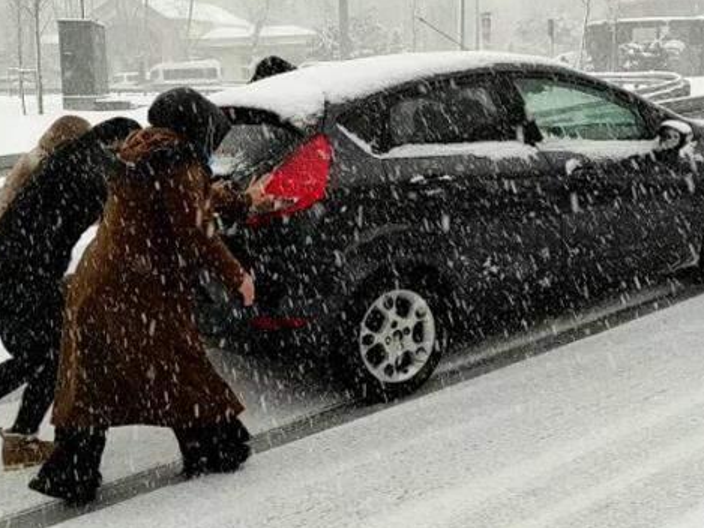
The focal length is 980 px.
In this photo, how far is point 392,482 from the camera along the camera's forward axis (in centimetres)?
402

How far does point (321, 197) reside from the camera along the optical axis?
14.8ft

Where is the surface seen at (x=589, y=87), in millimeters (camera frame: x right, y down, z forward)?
(1409, -1048, 5834)

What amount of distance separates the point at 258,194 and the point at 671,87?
57.6 feet

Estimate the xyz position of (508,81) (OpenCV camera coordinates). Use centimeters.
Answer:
(85, -100, 537)

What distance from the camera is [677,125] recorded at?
6.04 meters

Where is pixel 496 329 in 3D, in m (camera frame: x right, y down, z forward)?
(0.87, 0.39, 5.90)

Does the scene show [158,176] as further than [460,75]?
No

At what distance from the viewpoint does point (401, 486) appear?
3968 millimetres

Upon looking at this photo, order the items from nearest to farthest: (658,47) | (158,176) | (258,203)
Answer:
(158,176), (258,203), (658,47)

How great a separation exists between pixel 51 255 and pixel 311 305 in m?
1.15

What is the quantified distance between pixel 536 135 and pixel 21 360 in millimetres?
2957

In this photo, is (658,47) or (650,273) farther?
(658,47)

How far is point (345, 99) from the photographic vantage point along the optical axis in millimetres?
4768

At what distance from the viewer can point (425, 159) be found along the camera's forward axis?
4.90m

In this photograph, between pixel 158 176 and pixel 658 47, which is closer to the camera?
pixel 158 176

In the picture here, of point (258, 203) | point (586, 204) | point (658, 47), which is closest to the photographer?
point (258, 203)

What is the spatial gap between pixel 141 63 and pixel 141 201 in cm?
5641

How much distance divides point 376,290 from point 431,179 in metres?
0.64

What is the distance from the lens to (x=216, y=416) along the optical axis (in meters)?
3.97

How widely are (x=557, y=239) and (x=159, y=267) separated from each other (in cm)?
251

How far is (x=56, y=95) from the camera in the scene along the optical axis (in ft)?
125

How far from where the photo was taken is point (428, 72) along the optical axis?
16.7 feet
